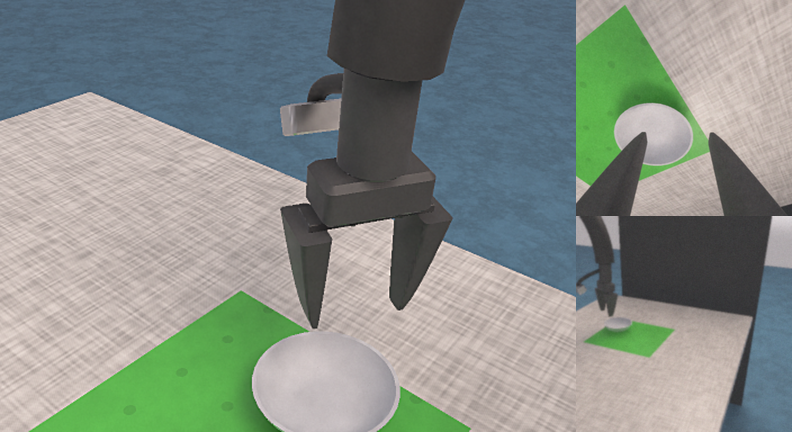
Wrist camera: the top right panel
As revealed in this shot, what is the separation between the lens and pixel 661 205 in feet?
0.991

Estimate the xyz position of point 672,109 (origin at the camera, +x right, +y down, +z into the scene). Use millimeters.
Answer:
(-15, 2, 156)

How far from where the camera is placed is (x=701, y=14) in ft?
0.457

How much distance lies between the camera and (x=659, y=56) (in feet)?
0.510

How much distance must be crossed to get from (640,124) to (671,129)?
0.158ft

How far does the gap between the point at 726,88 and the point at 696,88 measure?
0.136ft

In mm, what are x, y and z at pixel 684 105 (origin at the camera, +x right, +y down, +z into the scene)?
(0, -3, 187)

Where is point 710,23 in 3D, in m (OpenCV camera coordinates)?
(0.029, -0.094, 0.143)

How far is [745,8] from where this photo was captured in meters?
0.140

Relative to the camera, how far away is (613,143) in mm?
212

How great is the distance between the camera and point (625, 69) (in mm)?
160

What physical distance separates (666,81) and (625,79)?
0.179ft

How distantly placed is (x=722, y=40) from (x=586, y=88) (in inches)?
7.28

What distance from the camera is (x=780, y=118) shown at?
0.674 ft

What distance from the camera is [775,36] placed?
15.3cm

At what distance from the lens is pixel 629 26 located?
0.140 metres
